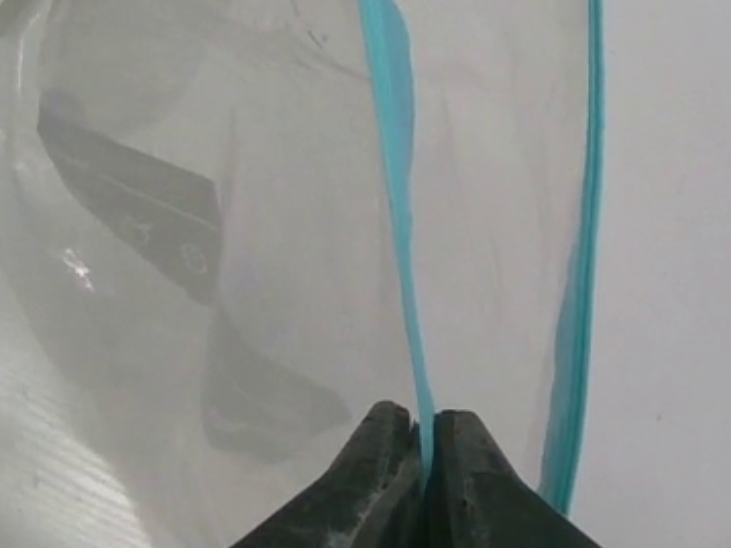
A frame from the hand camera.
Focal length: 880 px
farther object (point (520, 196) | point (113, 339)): point (520, 196)
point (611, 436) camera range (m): 0.404
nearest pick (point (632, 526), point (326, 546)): point (326, 546)
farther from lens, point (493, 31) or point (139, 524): point (493, 31)
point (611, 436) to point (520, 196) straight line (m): 0.130
